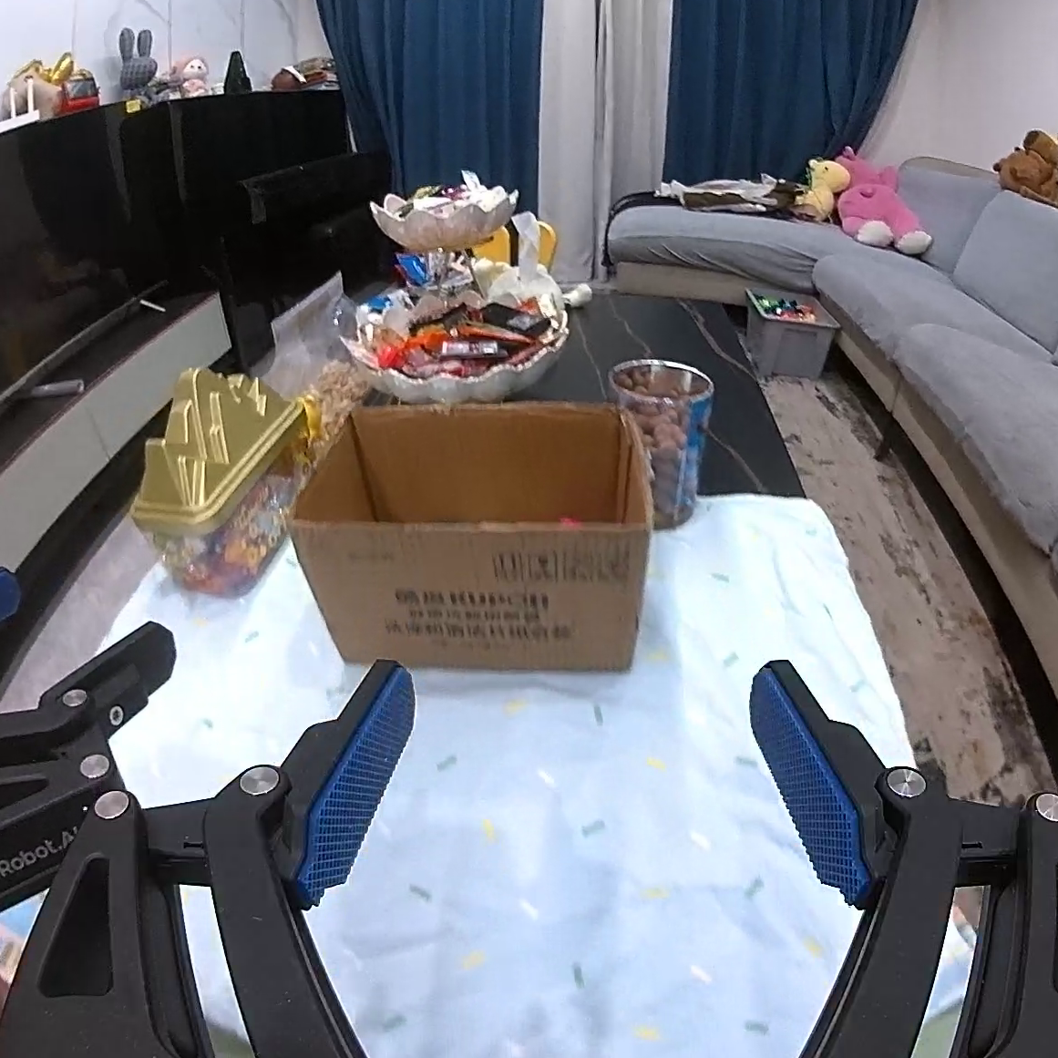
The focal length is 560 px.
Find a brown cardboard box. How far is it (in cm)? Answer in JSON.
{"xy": [435, 549], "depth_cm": 33.0}
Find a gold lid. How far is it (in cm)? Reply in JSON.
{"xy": [227, 431], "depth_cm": 44.8}
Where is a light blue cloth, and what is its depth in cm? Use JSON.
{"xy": [581, 879], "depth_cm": 29.3}
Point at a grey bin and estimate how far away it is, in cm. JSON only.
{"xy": [784, 348], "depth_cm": 168.4}
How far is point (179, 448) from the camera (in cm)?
40.2
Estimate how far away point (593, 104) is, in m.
2.037
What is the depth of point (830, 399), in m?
1.637
